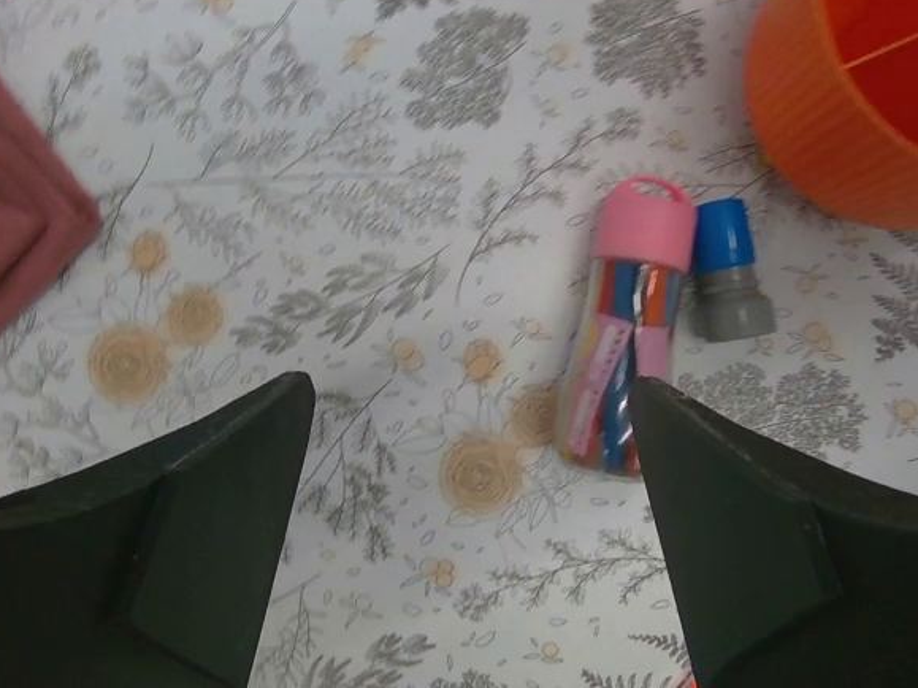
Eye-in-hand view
- Right or left: which way to slide the gripper toward the dark red cloth located at (x=21, y=229)? Format: JSON
- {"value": "left"}
- Right or left: which way to slide the gripper toward the pink tube located at (x=623, y=332)? Format: JSON
- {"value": "right"}
- From the fingertips, how far forward (along the gripper axis) is the pink tube located at (x=623, y=332)? In centimetres, please. Format: JSON
- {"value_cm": 8}
- Ignoring left-right and up-down, how far ahead of the fingers along the tool axis is the dark red cloth located at (x=21, y=229)? In centimetres, please. Format: JSON
- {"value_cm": 13}
